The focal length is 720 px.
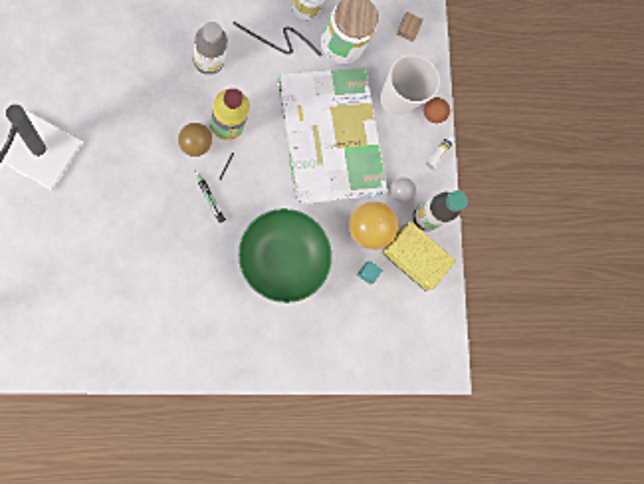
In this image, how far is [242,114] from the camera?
1111mm

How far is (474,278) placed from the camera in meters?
1.921

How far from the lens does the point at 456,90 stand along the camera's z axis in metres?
1.999

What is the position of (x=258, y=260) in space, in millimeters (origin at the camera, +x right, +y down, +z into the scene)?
(-104, 30, 1176)

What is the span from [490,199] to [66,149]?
120.1 centimetres

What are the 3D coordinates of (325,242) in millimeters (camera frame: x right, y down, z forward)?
(5, 0, 1171)

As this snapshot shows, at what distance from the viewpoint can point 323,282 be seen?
1.154 metres

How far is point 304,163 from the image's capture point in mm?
1209

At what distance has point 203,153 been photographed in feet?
3.795

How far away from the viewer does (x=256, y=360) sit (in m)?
1.156

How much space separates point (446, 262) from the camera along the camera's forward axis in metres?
1.204

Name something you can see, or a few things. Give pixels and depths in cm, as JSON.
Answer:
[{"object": "jar", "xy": [349, 28], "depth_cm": 115.4}, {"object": "sponge", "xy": [419, 256], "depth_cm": 119.6}, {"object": "bottle", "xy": [211, 48], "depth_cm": 112.2}]

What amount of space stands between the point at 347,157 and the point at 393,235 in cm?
15.9

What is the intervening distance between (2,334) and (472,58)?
4.811 ft
